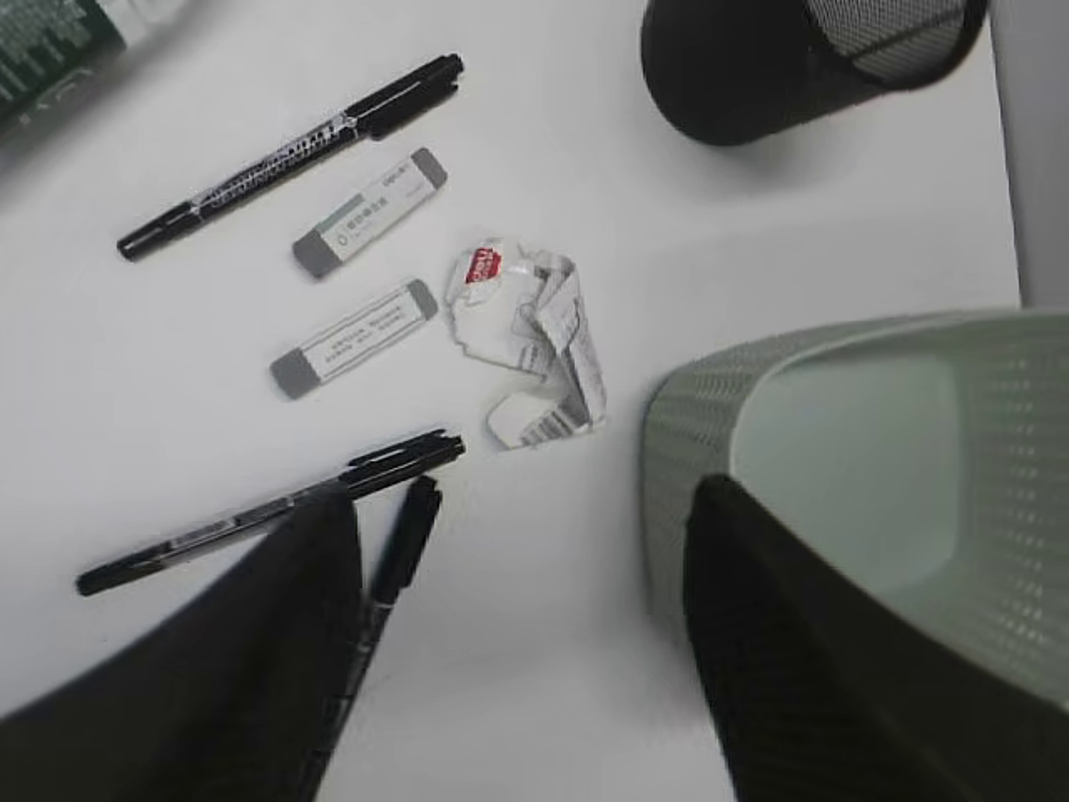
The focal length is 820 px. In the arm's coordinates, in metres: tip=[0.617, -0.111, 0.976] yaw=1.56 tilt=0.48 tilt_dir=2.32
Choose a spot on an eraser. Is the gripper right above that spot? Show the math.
Eraser: at (376, 209)
Going straight down, the gripper lands at: (328, 388)
Offset right in the picture ≈ 0.018 m
Offset up in the picture ≈ 0.067 m
Picture right, in the arm's axes = (cos(yaw), sin(yaw)) = (cos(1.56), sin(1.56)) = (0.011, 1.000)
Picture up, in the arm's axes = (-sin(yaw), cos(yaw)) = (-1.000, 0.011)
Move = offset right × picture right + offset up × picture up = 0.018 × (0.011, 1.000) + 0.067 × (-1.000, 0.011) = (-0.067, 0.019) m
Goal = tip + move = (0.617, -0.111) + (-0.067, 0.019) = (0.550, -0.092) m
Distance to move = √((-0.067)² + 0.019²) = 0.070 m
Lined up (within 0.02 m)? 0.070 ≥ 0.02, so no
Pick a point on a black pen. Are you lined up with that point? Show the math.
Black pen: at (373, 117)
Going straight down, the gripper lands at: (328, 388)
Offset right in the picture ≈ 0.019 m
Offset up in the picture ≈ 0.100 m
Picture right, in the arm's axes = (cos(yaw), sin(yaw)) = (cos(1.56), sin(1.56)) = (0.011, 1.000)
Picture up, in the arm's axes = (-sin(yaw), cos(yaw)) = (-1.000, 0.011)
Move = offset right × picture right + offset up × picture up = 0.019 × (0.011, 1.000) + 0.100 × (-1.000, 0.011) = (-0.100, 0.020) m
Goal = tip + move = (0.617, -0.111) + (-0.100, 0.020) = (0.517, -0.091) m
Distance to move = √((-0.100)² + 0.020²) = 0.102 m
Lined up (within 0.02 m)? 0.102 ≥ 0.02, so no
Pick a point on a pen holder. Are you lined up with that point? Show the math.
Pen holder: at (740, 71)
Going straight down, the gripper lands at: (328, 388)
Offset right in the picture ≈ 0.145 m
Offset up in the picture ≈ 0.117 m
Picture right, in the arm's axes = (cos(yaw), sin(yaw)) = (cos(1.56), sin(1.56)) = (0.011, 1.000)
Picture up, in the arm's axes = (-sin(yaw), cos(yaw)) = (-1.000, 0.011)
Move = offset right × picture right + offset up × picture up = 0.145 × (0.011, 1.000) + 0.117 × (-1.000, 0.011) = (-0.115, 0.146) m
Goal = tip + move = (0.617, -0.111) + (-0.115, 0.146) = (0.502, 0.035) m
Distance to move = √((-0.115)² + 0.146²) = 0.186 m
Lined up (within 0.02 m)? 0.186 ≥ 0.02, so no
